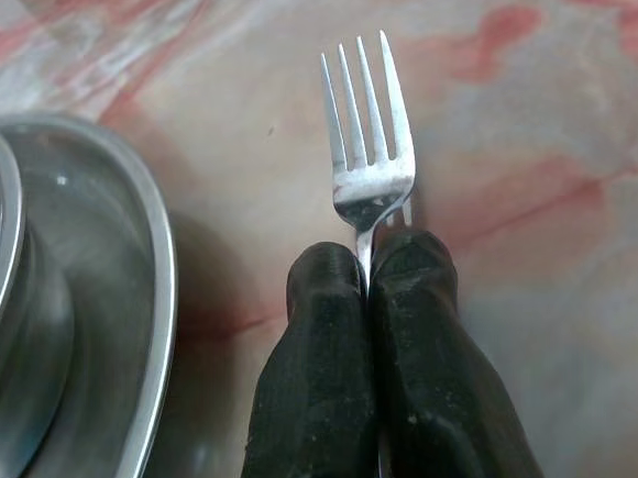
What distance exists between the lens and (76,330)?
13.8 cm

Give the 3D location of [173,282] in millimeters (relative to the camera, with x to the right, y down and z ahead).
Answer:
(-34, 10, 104)

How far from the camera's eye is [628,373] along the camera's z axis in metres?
0.092

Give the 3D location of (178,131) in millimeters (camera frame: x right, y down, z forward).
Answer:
(-57, -44, 183)

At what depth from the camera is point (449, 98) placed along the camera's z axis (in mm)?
148

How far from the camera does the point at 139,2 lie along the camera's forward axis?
10.10 inches

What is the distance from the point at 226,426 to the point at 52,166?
0.109m

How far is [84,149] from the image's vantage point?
5.63 inches

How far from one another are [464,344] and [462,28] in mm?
142

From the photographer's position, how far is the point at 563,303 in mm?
104

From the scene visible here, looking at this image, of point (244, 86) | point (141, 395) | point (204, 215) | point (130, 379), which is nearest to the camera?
point (141, 395)

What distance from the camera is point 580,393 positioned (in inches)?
3.66

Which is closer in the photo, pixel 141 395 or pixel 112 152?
pixel 141 395

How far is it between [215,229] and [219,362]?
4.6cm

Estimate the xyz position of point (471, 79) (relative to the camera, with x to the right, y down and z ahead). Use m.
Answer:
(0.052, -0.054, 0.150)

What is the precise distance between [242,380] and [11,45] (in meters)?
0.282

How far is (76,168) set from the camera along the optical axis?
0.151 meters

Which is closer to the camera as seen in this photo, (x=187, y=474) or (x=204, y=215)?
(x=187, y=474)

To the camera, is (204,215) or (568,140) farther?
(204,215)

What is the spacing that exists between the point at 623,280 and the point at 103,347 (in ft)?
0.464

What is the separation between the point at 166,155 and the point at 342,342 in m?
0.137

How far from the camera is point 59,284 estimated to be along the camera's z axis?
129mm

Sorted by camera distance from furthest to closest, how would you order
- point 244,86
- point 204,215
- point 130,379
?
point 244,86, point 204,215, point 130,379
